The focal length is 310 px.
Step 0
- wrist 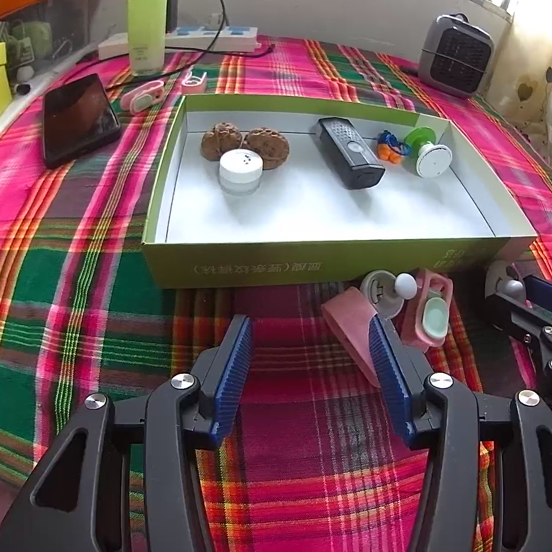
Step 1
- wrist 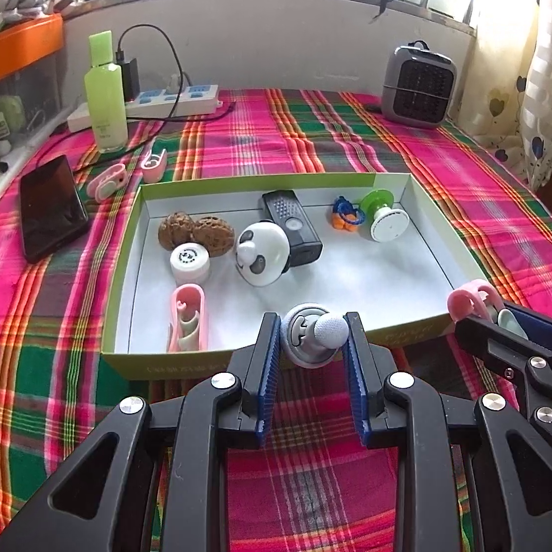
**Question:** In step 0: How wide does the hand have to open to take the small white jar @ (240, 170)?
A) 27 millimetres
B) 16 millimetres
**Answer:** A

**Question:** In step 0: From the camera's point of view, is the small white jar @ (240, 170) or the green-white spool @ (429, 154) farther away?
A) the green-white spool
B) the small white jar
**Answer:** A

